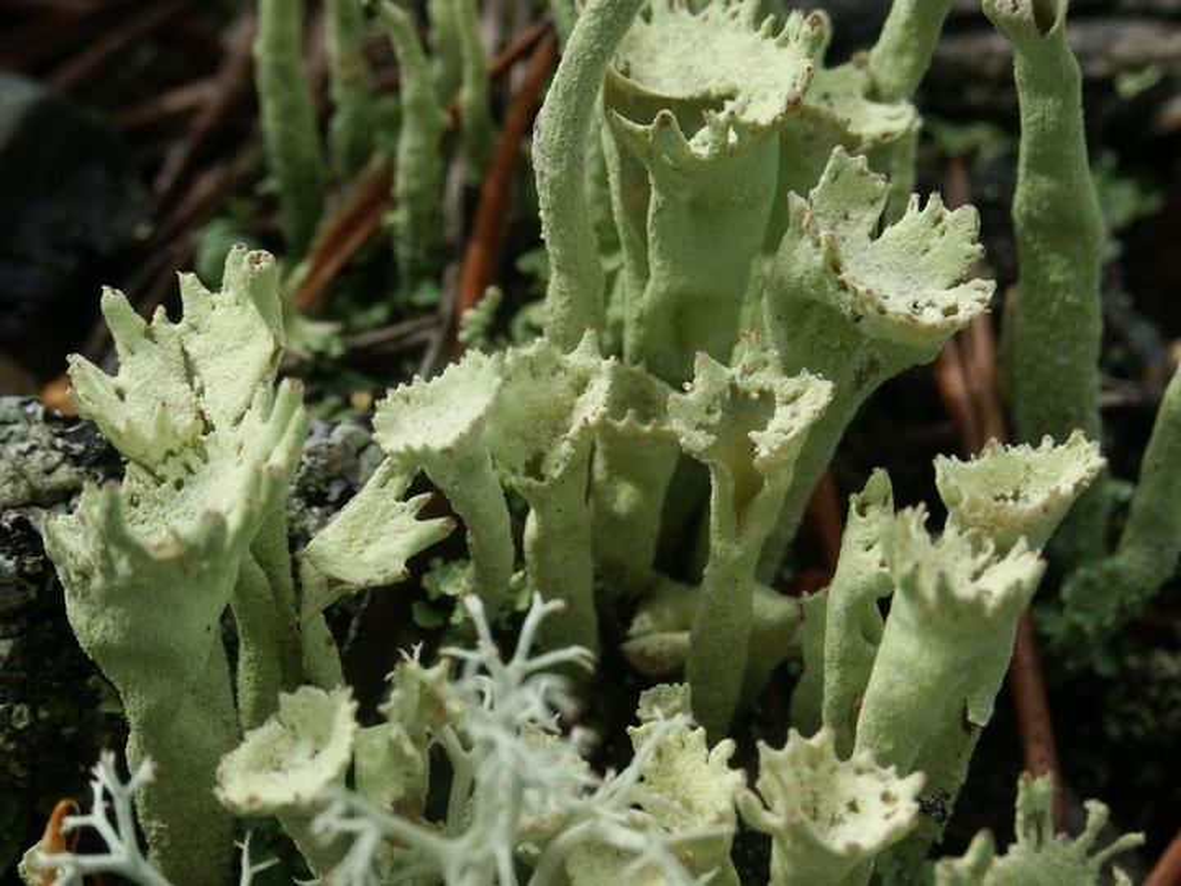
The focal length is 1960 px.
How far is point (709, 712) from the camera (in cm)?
8.6
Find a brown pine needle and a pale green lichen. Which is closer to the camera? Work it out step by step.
Brown pine needle: pixel (975, 429), depth ≈ 10.3 cm
Pale green lichen: pixel (1039, 847), depth ≈ 7.3 cm
Depths: 7.3 < 10.3
Closer: pale green lichen
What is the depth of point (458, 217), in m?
0.109
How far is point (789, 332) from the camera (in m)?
0.081
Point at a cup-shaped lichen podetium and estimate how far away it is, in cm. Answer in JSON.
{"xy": [863, 299], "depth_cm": 7.5}
